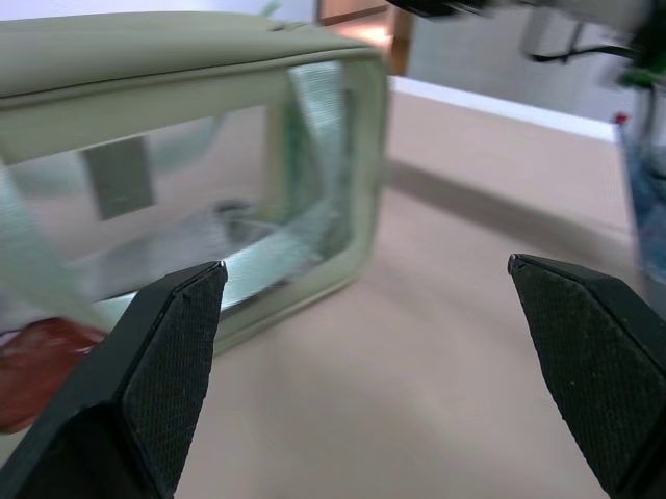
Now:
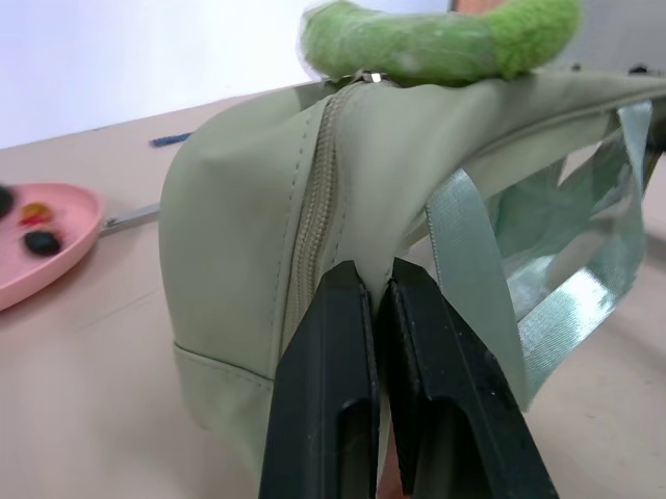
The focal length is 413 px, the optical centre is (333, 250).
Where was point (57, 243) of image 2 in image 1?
out of view
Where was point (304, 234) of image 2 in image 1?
out of view
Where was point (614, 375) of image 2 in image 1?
[440, 331]
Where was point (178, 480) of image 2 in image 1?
out of view
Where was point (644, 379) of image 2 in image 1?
[465, 331]
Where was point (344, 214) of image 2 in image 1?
out of view
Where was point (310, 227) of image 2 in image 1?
out of view
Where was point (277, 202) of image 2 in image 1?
out of view
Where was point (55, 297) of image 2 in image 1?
out of view
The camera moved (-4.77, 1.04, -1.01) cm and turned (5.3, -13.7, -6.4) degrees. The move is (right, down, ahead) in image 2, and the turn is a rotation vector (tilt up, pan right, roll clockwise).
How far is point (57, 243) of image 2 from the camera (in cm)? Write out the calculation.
Match in image 1: out of view, so can't triangulate
Estimated depth ≈ 28.4 cm
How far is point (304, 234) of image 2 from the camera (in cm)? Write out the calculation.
Match in image 1: out of view, so can't triangulate
Estimated depth ≈ 10.5 cm
